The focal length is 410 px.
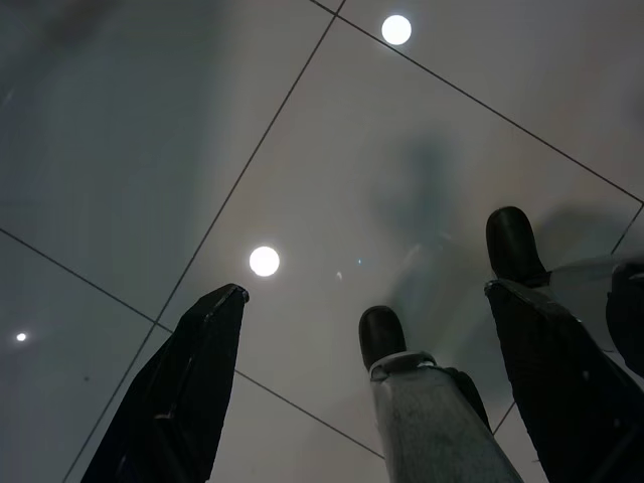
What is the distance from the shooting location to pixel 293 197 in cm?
68.6

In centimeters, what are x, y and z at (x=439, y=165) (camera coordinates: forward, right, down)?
(67.4, 18.7, -12.1)

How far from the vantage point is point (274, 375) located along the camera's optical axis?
0.691 metres

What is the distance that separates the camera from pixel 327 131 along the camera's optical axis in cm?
67.6

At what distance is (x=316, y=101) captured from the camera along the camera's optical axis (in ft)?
2.210

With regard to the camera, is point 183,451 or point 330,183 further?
point 330,183

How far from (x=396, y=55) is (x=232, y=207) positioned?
36.9cm

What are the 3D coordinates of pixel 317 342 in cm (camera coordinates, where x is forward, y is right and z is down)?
(69.1, -1.5, 17.5)

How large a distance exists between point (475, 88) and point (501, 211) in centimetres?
20.7

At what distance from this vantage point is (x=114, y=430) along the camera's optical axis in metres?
0.068

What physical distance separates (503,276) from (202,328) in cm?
66.7

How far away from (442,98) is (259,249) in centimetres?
39.2

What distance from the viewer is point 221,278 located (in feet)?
2.284

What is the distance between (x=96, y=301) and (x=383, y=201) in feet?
1.720

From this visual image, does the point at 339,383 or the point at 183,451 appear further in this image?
the point at 339,383

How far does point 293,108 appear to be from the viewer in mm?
676

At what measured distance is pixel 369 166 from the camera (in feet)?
2.223

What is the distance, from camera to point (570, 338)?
0.078 m

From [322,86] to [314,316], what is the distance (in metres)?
0.384

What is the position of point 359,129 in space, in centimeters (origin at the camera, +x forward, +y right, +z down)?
(67.4, 5.5, -18.1)
